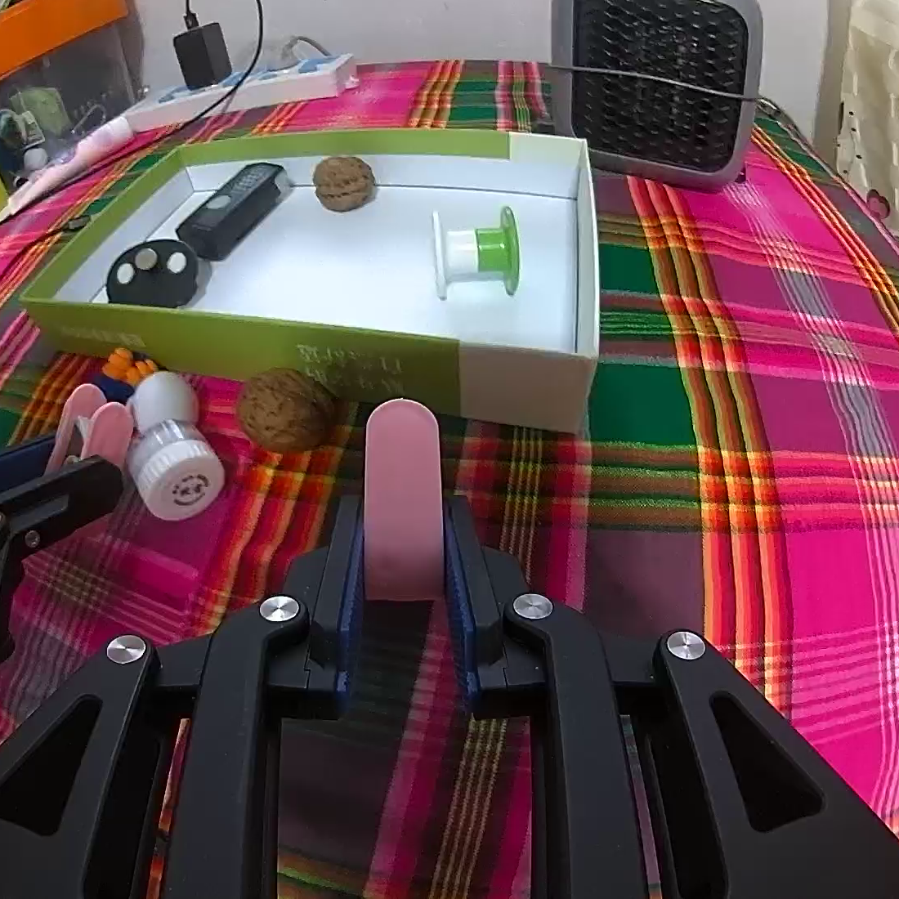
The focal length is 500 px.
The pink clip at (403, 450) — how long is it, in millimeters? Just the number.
47
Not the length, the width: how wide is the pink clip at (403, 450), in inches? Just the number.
0.7
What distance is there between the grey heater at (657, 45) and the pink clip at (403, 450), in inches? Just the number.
9.2
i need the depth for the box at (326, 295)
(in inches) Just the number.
8.1
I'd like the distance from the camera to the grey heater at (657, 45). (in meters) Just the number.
0.182
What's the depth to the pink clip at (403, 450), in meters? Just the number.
0.115
